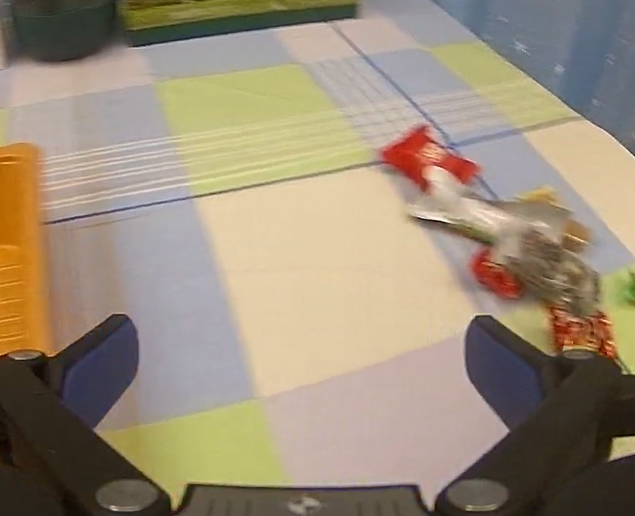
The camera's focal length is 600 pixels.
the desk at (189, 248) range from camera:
40.1 cm.
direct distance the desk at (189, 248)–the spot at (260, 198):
7.1 cm.
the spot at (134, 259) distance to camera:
39.0 cm.
